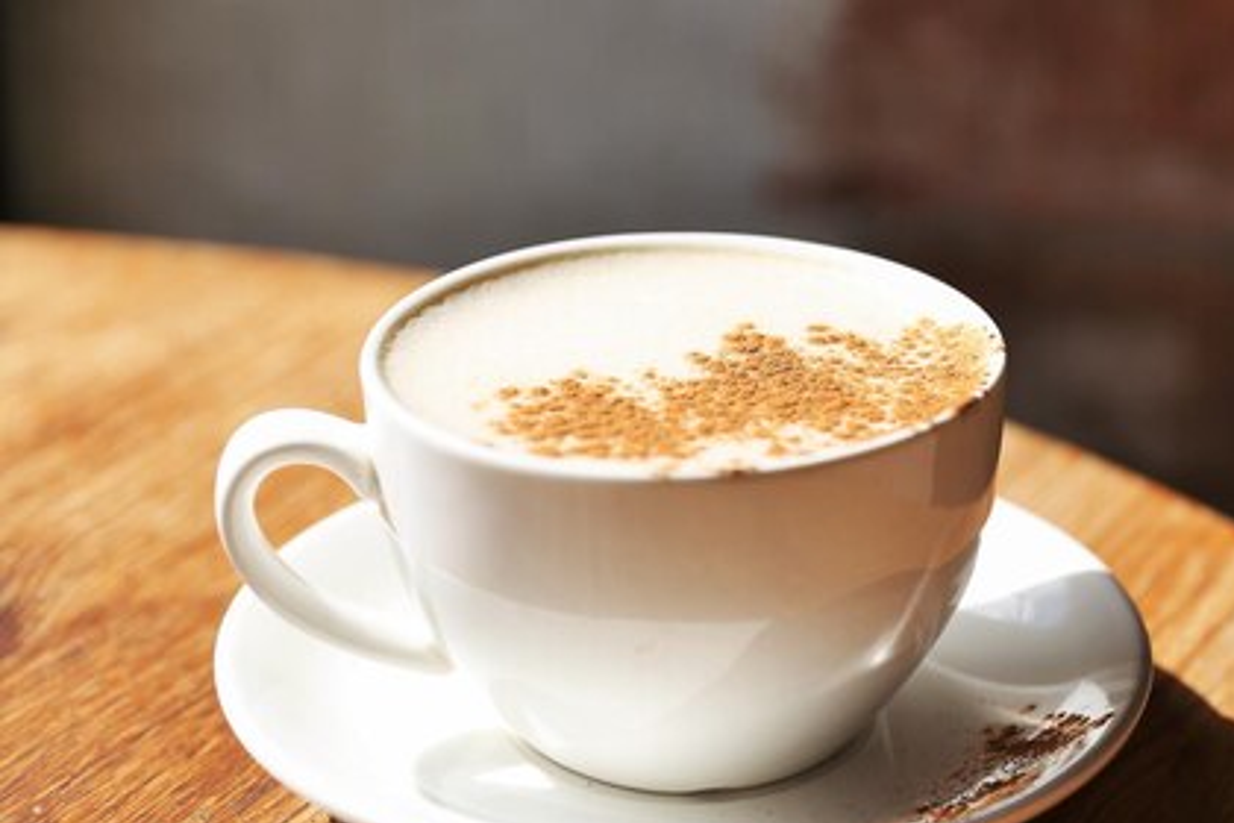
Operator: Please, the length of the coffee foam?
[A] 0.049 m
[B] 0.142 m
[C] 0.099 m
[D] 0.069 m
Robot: [C]
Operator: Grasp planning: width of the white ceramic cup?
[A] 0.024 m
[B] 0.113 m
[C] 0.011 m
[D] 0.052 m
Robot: [B]
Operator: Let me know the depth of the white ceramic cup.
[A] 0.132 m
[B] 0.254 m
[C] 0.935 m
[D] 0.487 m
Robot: [D]
